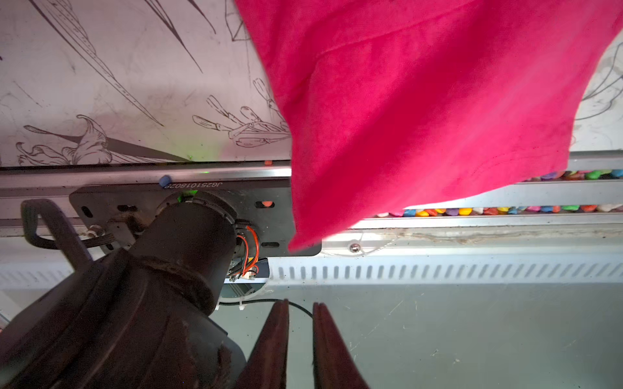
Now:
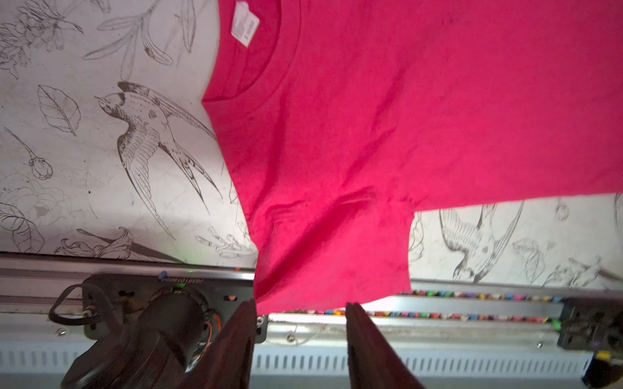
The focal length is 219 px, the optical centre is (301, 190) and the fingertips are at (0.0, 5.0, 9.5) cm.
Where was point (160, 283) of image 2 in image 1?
[164, 191]
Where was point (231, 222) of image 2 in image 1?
[242, 83]
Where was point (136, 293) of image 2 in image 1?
[139, 207]
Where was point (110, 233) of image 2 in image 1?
[70, 127]
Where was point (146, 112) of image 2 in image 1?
out of view
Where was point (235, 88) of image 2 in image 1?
out of view
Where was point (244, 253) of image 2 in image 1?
[274, 136]
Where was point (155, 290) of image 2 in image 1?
[160, 201]
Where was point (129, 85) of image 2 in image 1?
out of view
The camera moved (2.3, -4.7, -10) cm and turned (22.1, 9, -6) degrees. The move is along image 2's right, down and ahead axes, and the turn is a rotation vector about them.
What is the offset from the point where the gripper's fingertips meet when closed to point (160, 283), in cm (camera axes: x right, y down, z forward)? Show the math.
In image 1: (164, 191)
Lens distortion: small
Without the rotation = (164, 191) rotated by (-22.1, -9, 6) degrees = (93, 266)
Parallax in x = 93 − 160 = -67 px
Pixels from centre = 93 − 301 = -208 px
Depth = (focal length × move right − pixels from centre × move ahead) / parallax = (219 × 2.3 − (-208) × (-10)) / (-67) = (503.7 − 2080) / (-67) = -1576.3 / (-67) = 23.5 cm
Right of the camera ≈ -15.2 cm
Down from the camera ≈ 9.4 cm
From the fingertips = (right, down, depth) − fingertips = (-15.2, 9.4, 23.5) − (0.0, 5.0, 9.5) = (-15.2, 4.4, 14.0) cm
Between the fingers? no
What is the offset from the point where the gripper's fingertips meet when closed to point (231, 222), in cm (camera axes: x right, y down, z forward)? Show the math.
In image 1: (242, 83)
Lens distortion: small, but non-square pixels can throw off triangulation
Depth ≈ 24.5 cm
Right of the camera ≈ -7.8 cm
Down from the camera ≈ 3.4 cm
From the fingertips = (right, down, depth) − fingertips = (-7.8, 3.4, 24.5) − (0.0, 5.0, 9.5) = (-7.8, -1.6, 15.0) cm
Between the fingers? no
